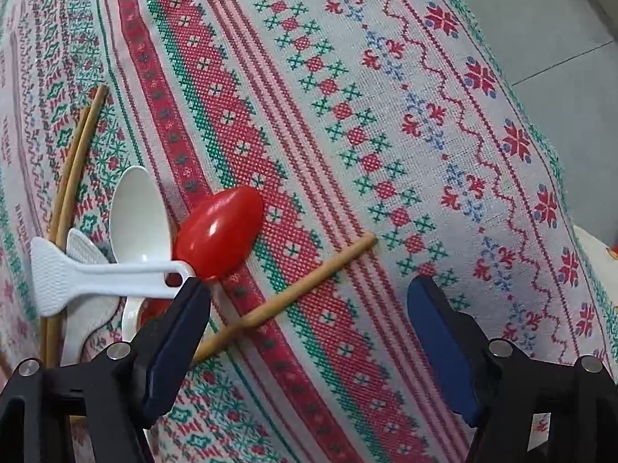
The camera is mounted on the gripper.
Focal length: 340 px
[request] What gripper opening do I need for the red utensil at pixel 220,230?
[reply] 28 mm
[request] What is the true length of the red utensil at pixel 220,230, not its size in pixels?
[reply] 40 mm, roughly.
